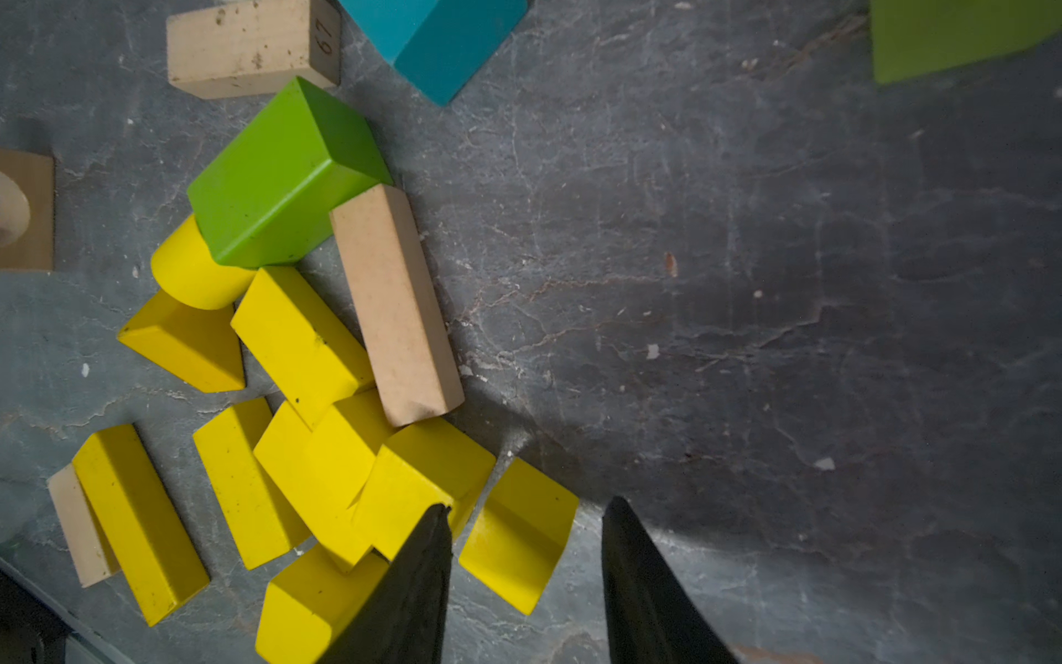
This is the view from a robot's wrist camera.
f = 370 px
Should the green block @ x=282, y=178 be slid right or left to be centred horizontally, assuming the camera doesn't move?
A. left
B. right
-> B. right
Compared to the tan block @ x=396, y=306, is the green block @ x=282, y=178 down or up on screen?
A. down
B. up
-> B. up
